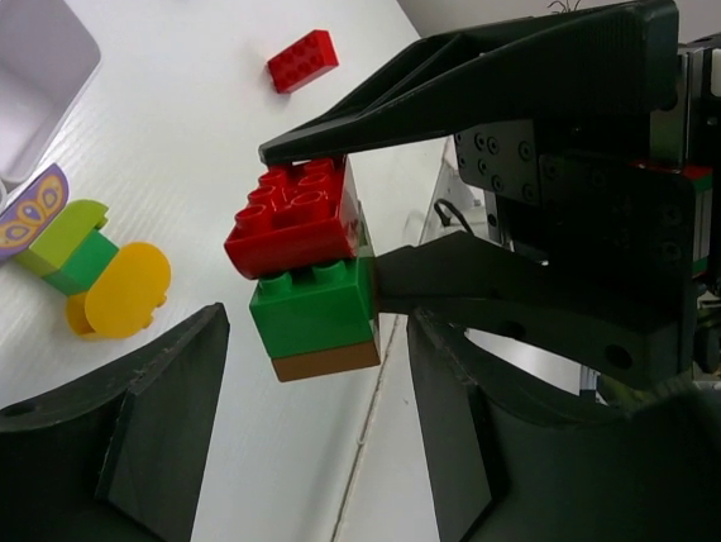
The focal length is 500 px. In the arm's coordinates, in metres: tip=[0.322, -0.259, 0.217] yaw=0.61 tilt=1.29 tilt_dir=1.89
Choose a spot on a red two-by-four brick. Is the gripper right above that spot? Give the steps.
Red two-by-four brick: pixel (297, 222)
Spot straight below the gripper: (314, 316)
Gap right in the picture: about -0.019 m
Gap up in the picture: about 0.022 m
Picture right, in the arm's axes = (cos(yaw), sin(yaw)) = (cos(0.61), sin(0.61)) = (0.820, 0.573)
Picture up, in the arm's axes = (-sin(yaw), cos(yaw)) = (-0.573, 0.820)
Move = gap right * picture right + gap up * picture up = -0.019 * (0.820, 0.573) + 0.022 * (-0.573, 0.820) = (-0.028, 0.007) m
Goal = tip + move = (0.322, -0.259) + (-0.028, 0.007) = (0.294, -0.252) m
Length of the move = sqrt((-0.028)^2 + 0.007^2) = 0.029 m
Lined up (within 0.02 m)? 0.029 >= 0.02, so no
